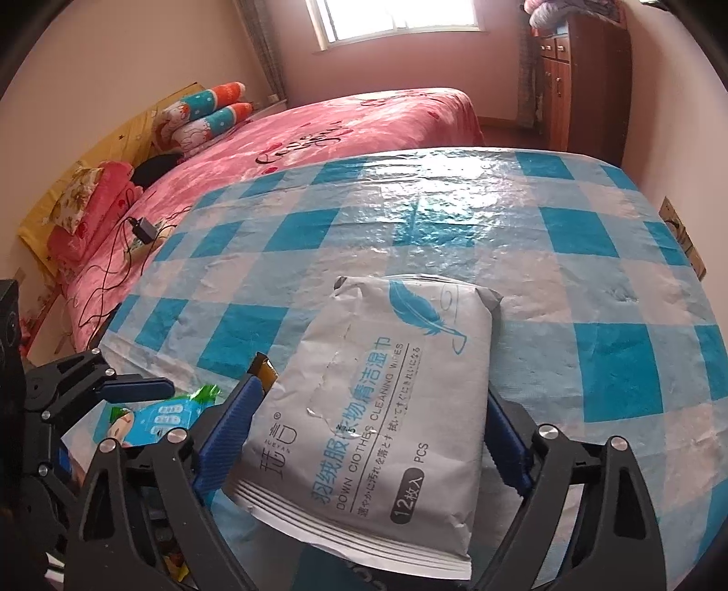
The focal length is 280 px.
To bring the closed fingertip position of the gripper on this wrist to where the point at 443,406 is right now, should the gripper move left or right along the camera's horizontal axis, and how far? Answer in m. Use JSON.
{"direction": "right", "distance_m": 0.026}

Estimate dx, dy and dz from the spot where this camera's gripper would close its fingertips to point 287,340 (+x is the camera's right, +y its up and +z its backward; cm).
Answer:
(-4.8, 1.3, -3.2)

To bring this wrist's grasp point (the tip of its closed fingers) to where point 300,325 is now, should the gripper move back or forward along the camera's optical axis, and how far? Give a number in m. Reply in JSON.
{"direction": "forward", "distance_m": 0.037}

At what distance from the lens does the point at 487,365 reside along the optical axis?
101 millimetres

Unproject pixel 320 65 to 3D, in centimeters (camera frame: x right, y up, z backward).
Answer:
(-43.4, 219.0, -189.6)

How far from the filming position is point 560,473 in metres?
0.049

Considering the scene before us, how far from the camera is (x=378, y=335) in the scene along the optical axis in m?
0.118

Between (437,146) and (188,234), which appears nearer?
(188,234)

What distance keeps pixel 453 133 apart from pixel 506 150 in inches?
29.54

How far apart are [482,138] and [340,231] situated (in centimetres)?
148.9

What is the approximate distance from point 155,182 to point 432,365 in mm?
1983

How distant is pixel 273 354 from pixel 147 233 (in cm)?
69.4

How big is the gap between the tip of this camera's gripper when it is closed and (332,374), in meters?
0.027

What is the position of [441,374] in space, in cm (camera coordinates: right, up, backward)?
(2.8, -2.7, -10.0)

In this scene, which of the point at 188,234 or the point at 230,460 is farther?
the point at 188,234

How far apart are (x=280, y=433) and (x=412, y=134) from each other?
759 mm

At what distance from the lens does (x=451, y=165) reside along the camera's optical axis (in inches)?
9.93

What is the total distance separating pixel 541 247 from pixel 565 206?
6.7 centimetres

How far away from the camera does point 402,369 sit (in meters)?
0.104

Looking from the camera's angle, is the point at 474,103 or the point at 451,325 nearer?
the point at 451,325

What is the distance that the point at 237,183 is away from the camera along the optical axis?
0.373m

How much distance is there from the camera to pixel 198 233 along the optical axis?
299 millimetres

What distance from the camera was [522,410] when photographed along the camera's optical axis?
8.1 centimetres

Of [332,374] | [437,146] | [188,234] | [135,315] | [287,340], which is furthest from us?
[437,146]

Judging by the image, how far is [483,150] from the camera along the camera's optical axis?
0.265 m

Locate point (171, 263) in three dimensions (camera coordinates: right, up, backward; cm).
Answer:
(-23.1, 4.4, -27.1)

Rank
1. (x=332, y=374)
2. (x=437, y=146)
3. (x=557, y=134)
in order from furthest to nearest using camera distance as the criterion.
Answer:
(x=557, y=134), (x=437, y=146), (x=332, y=374)
